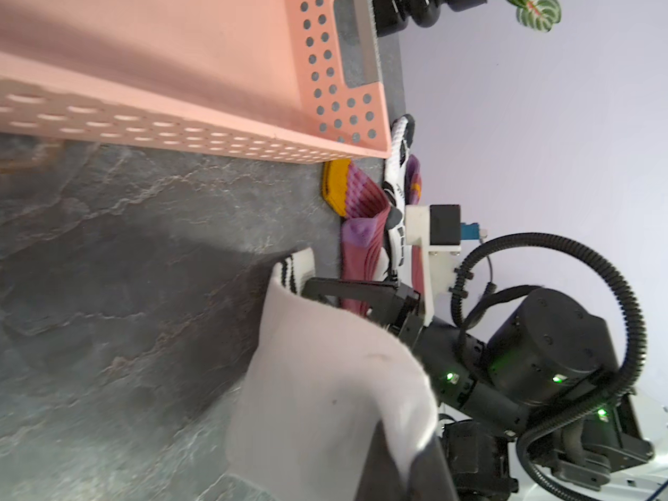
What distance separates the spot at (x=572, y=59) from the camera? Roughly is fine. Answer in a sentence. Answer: From the look of it, the spot at (x=572, y=59) is 609 millimeters from the camera.
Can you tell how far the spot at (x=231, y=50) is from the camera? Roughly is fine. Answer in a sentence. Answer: The depth of the spot at (x=231, y=50) is 278 millimeters.
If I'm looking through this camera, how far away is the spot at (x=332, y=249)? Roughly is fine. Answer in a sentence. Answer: Along the camera's viewing axis, the spot at (x=332, y=249) is 386 millimeters out.
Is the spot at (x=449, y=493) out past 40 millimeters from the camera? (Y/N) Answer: Y
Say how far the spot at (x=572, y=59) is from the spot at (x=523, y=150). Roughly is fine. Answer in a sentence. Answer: The straight-line distance between the spot at (x=572, y=59) and the spot at (x=523, y=150) is 181 millimeters.
